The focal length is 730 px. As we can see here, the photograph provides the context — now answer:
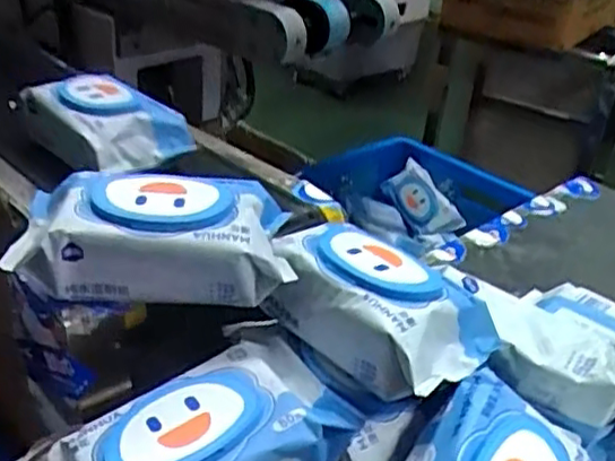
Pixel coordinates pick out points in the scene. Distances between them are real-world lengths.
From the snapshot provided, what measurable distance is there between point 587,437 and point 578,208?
1.587 feet

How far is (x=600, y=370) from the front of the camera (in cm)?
53.5

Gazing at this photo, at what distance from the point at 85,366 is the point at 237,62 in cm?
80.6

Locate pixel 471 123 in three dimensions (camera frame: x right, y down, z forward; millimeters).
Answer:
(513, -334, 2306)

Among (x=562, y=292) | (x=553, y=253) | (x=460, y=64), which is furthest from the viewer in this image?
(x=460, y=64)

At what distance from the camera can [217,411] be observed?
1.608 ft

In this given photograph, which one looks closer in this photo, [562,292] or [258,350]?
[258,350]

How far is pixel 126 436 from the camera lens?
47.3cm

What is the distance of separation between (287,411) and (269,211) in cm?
17.4

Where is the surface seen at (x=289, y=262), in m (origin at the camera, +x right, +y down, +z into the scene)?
(-0.014, 0.025, 0.564)

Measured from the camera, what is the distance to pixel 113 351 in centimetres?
58.7

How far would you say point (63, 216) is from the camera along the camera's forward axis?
534 mm

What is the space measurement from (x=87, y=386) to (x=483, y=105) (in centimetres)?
187.6

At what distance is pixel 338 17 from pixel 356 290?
1.942 feet

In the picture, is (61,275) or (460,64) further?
(460,64)

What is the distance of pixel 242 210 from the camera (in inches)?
21.90

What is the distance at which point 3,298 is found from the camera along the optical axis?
1.10m

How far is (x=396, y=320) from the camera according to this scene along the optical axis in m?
0.51

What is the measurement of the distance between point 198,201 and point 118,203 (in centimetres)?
6.0

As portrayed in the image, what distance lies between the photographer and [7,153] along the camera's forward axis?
72.3cm

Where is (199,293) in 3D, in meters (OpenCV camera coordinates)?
(-0.083, 0.048, 0.556)

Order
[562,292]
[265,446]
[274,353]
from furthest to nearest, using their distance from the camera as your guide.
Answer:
[562,292] > [274,353] > [265,446]

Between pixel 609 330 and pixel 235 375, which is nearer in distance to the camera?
pixel 235 375
